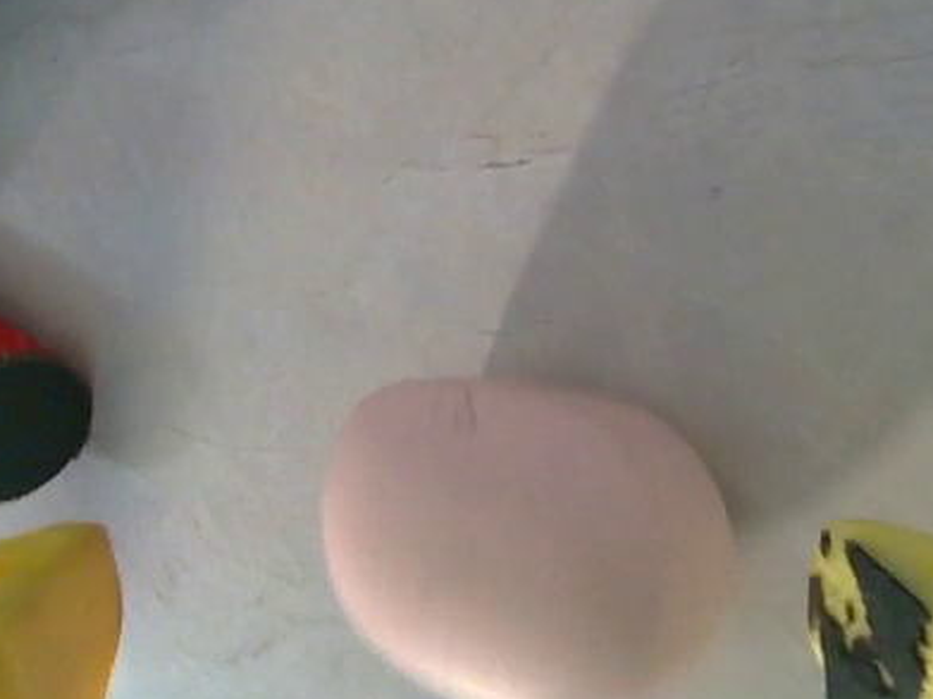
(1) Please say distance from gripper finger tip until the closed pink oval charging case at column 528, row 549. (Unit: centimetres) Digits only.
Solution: 2.3
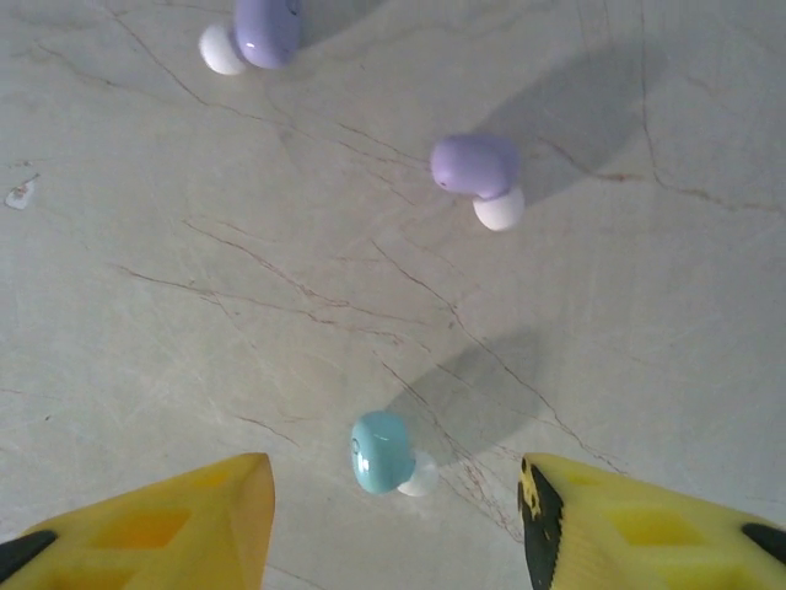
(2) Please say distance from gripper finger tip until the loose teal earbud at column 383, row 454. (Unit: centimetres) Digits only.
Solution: 3.0
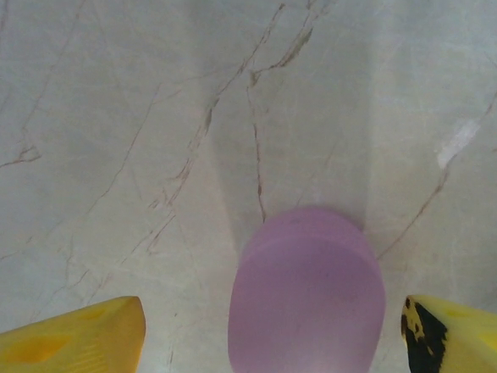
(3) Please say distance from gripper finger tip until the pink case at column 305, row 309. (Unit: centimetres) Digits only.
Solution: 1.3
